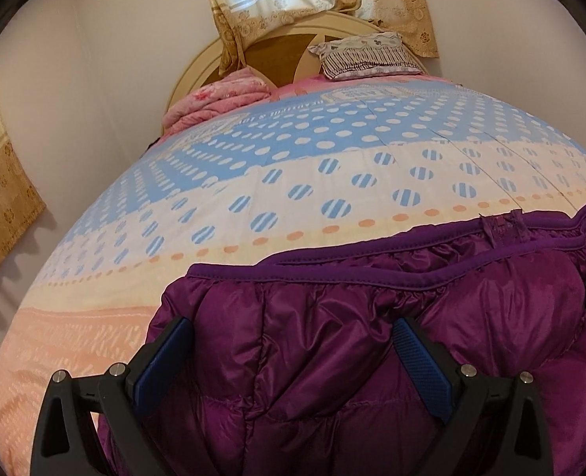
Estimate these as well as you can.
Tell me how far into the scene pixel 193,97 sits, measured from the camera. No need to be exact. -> About 100 cm.
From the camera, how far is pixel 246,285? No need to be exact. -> About 10 cm.
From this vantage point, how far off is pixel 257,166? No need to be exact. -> About 36 cm.
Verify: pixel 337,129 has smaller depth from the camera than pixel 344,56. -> Yes.
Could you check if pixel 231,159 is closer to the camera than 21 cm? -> No.
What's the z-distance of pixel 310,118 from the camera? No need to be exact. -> About 52 cm.
